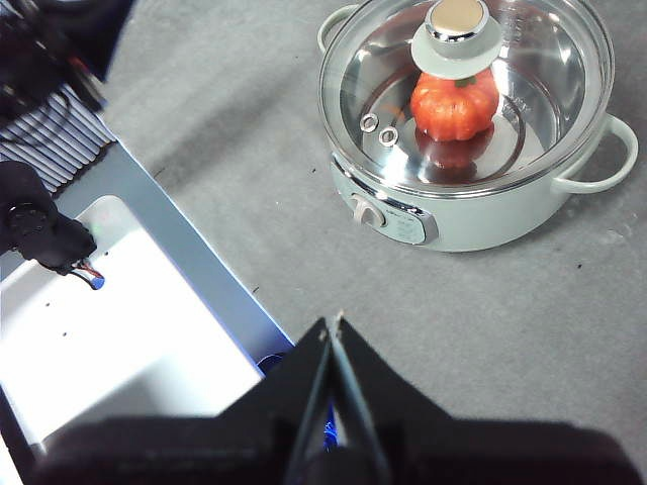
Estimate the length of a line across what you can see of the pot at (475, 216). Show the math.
True span ≈ 24.1 cm
Edge pixels: (324, 126), (628, 126)
Span in the image = 628 - 324 = 304 px
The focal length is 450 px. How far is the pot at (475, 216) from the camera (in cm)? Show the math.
Distance = focal length · true span / span in the image = 450 · 24.1 / 304 = 35.7 cm
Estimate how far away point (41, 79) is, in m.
0.39
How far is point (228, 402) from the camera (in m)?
0.47
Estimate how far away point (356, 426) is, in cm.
9.0
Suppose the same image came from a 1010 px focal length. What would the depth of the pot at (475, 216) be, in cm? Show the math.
Distance = focal length · true span / span in the image = 1010 · 24.1 / 304 = 80.1 cm
